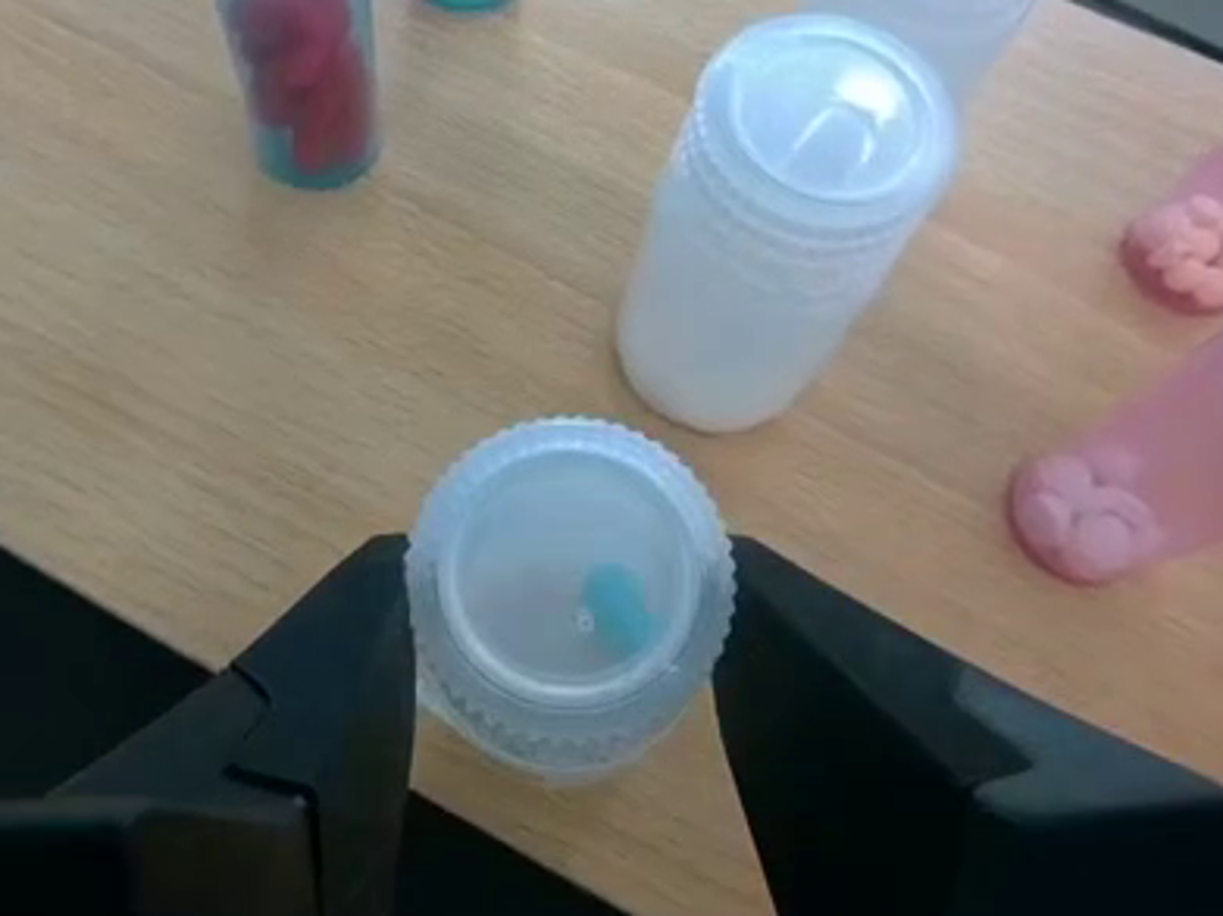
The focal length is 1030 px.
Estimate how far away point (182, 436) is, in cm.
16.8
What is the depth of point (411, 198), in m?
0.188
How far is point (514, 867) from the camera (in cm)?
17.8
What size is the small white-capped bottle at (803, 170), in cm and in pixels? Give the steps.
Actual size ≈ 6.5 cm
Opposite edges: (679, 421), (874, 29)
Apparent size = √((874 - 679)² + (421 - 29)²) = 438 px
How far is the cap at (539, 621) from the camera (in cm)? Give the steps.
Actual size ≈ 3.6 cm
Opposite edges: (459, 726), (670, 454)
Apparent size = √((670 - 459)² + (726 - 454)²) = 344 px
Depth = focal length × actual size / apparent size = 1030 × 3.6 / 344 = 10.8 cm
